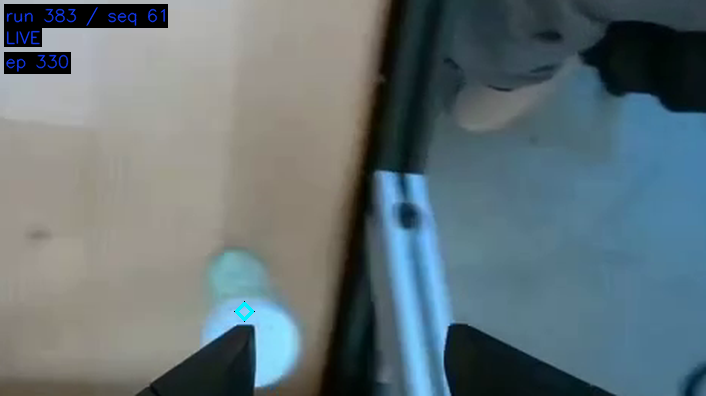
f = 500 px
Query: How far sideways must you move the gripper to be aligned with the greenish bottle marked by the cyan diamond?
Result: left: 1.0 inches
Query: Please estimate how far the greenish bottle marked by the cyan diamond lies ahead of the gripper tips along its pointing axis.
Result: ~1.1 inches
